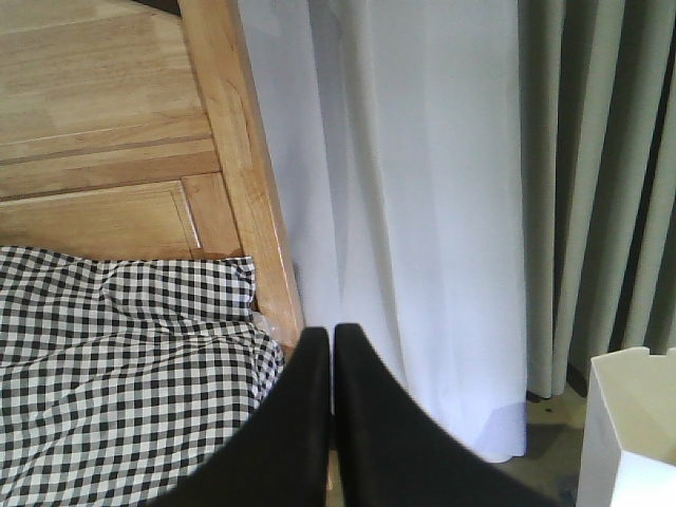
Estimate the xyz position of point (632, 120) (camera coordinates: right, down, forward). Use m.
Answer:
(0.533, -0.192, 0.919)

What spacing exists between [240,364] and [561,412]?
2.857ft

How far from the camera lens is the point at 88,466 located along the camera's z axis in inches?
24.50

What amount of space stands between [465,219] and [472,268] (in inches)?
3.74

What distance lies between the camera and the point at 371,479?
6.3 centimetres

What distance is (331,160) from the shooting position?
0.899 m

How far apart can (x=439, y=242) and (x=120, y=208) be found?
0.526 meters

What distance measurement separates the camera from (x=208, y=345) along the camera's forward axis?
2.390ft

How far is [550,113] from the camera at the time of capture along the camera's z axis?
2.917 ft

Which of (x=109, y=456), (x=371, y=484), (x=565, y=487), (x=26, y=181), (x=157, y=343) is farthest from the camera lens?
(x=565, y=487)

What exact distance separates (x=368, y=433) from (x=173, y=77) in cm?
71.6

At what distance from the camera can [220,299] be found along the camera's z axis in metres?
0.823

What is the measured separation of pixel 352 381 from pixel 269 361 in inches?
29.10

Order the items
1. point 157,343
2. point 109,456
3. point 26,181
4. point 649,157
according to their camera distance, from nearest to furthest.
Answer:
1. point 109,456
2. point 157,343
3. point 26,181
4. point 649,157

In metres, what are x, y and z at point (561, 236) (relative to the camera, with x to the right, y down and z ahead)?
(0.458, 0.010, 1.023)

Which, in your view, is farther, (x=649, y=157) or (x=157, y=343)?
(x=649, y=157)

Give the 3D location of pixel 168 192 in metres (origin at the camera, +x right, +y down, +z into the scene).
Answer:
(-0.239, -0.058, 0.800)

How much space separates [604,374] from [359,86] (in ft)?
1.704

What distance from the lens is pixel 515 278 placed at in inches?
36.24

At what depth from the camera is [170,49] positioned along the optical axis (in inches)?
27.57

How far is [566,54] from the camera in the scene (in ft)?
2.968

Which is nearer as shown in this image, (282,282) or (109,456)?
(109,456)

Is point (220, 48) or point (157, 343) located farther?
point (157, 343)
